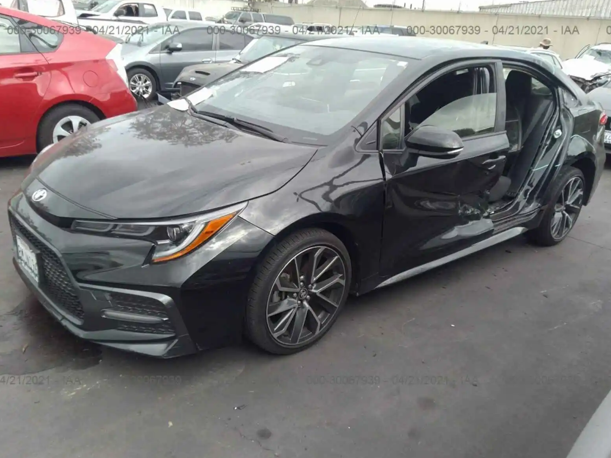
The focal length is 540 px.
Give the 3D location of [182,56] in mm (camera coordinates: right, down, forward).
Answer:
(-2294, -3202, 10105)

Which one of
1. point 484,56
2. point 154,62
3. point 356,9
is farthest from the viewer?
point 356,9

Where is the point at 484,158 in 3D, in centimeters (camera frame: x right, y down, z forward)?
(118, -46, 358)

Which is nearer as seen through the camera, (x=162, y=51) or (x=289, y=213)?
(x=289, y=213)

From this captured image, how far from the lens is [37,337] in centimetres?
288

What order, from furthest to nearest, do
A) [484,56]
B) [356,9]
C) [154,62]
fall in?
[356,9], [154,62], [484,56]

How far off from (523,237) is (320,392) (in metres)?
3.00

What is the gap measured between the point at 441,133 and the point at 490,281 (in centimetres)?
153

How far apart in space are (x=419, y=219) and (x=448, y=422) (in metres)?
1.21

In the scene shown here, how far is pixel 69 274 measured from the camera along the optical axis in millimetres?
2461

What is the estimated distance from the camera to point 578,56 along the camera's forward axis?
1692 centimetres

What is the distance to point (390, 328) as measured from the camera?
3.31 metres

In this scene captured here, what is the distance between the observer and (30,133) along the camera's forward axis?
5157 millimetres

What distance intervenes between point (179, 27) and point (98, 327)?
9.16m

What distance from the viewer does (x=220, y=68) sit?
8411mm

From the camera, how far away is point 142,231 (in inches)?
95.2

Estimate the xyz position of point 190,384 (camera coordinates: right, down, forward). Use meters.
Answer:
(-0.57, 0.77, 2.67)

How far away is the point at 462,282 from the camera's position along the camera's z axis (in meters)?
3.99

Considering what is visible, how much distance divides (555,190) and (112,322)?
3576 mm

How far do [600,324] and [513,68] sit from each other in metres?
1.87

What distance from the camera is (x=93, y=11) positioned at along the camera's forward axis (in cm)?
1696

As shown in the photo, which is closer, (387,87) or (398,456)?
(398,456)

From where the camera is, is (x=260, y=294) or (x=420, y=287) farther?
(x=420, y=287)
